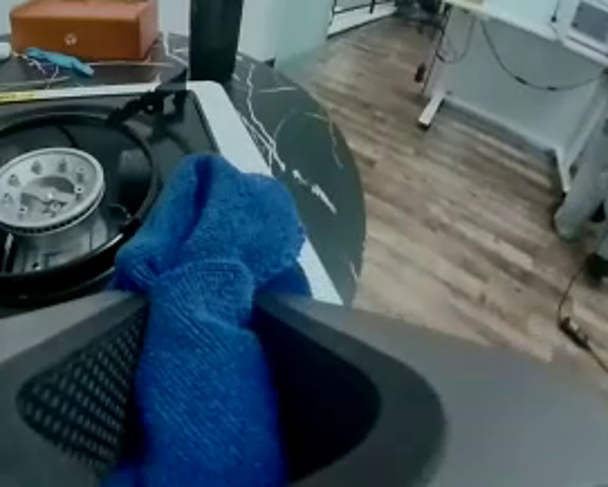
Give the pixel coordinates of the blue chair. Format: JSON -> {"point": null}
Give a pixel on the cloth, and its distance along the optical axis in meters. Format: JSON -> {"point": [214, 234], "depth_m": 0.1}
